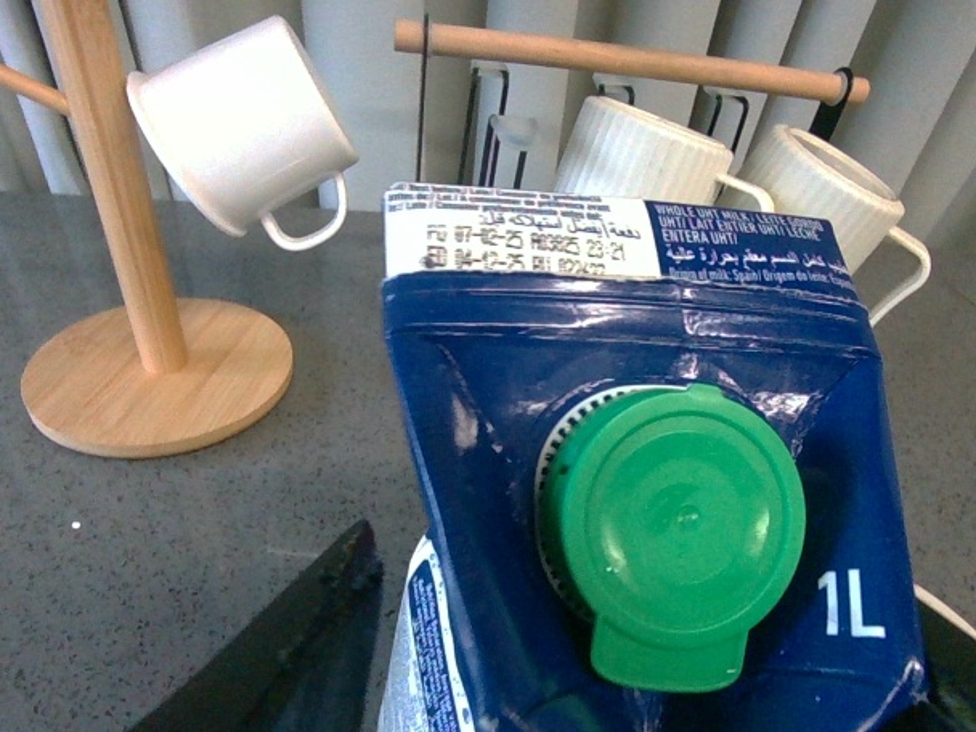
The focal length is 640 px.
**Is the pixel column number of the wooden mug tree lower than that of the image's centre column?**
yes

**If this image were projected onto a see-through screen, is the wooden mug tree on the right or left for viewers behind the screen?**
right

